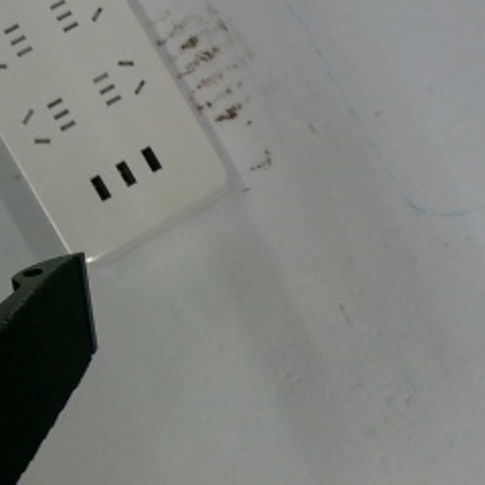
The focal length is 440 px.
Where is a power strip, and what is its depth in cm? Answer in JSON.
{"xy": [75, 112], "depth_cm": 21.1}
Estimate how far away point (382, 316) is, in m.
0.246
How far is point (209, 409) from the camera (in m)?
0.238
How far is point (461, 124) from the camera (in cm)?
25.3
